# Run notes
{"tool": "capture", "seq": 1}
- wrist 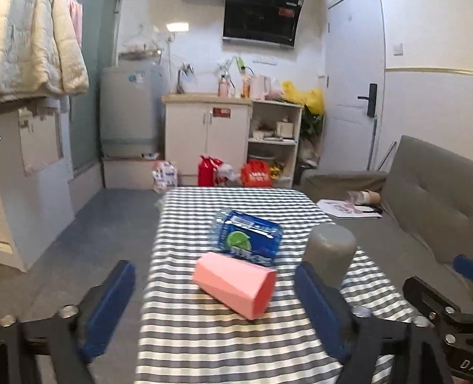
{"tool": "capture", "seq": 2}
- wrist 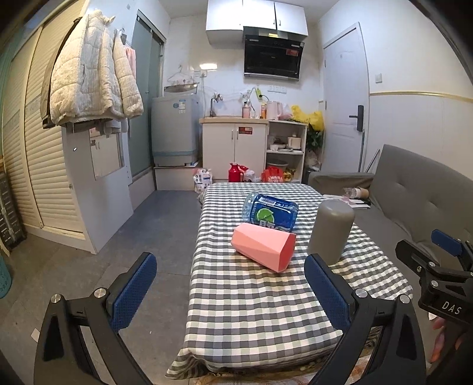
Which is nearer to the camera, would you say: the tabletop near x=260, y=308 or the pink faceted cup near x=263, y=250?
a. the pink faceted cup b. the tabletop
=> b. the tabletop
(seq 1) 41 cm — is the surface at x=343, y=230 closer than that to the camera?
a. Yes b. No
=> a. Yes
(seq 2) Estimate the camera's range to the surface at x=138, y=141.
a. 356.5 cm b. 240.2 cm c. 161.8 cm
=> c. 161.8 cm
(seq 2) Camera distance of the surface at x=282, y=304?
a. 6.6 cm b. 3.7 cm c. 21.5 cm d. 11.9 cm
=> c. 21.5 cm
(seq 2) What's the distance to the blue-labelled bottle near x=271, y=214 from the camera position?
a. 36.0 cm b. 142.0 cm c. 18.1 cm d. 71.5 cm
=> a. 36.0 cm
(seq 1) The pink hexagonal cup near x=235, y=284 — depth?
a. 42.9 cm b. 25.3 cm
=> b. 25.3 cm
